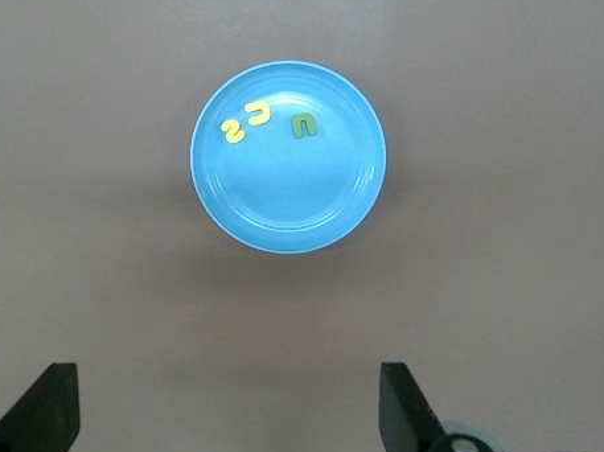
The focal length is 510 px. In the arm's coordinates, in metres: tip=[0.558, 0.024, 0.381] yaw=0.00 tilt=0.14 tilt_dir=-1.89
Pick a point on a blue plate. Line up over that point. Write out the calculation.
Blue plate: at (287, 140)
Going straight down, the gripper lands at: (269, 159)
Offset right in the image ≈ 0.020 m
Offset up in the image ≈ 0.019 m
Image right, in the arm's axes = (cos(yaw), sin(yaw)) = (cos(0.00), sin(0.00)) = (1.000, 0.000)
Image up, in the arm's axes = (-sin(yaw), cos(yaw)) = (0.000, 1.000)
Move = offset right × image right + offset up × image up = 0.020 × (1.000, 0.000) + 0.019 × (0.000, 1.000) = (0.020, 0.019) m
New position = tip + move = (0.558, 0.024) + (0.020, 0.019) = (0.578, 0.043) m
Length of the move = √(0.020² + 0.019²) = 0.028 m
Lined up to begin with (within 0.02 m)? 0.028 ≥ 0.02, so no
